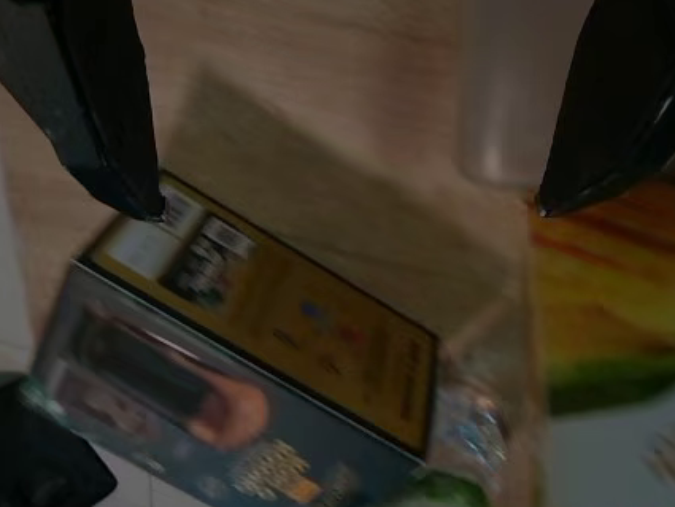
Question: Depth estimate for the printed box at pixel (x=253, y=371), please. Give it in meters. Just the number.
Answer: 0.218

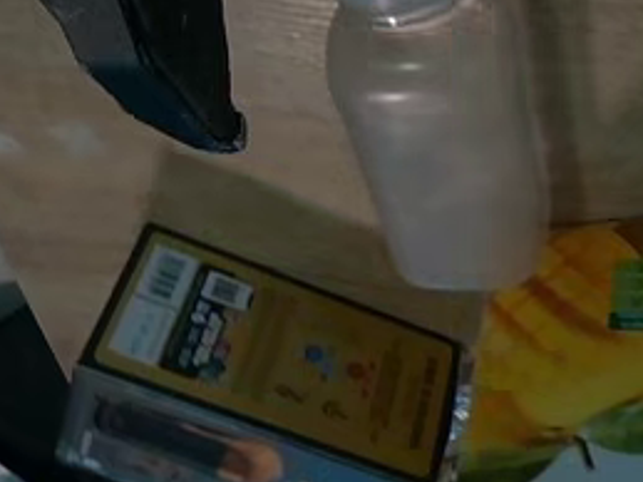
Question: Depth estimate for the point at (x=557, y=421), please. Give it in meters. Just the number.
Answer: 0.300

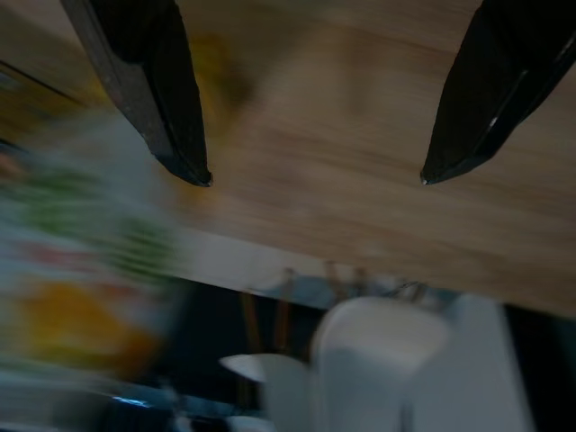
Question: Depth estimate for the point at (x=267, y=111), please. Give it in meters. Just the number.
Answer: 0.270

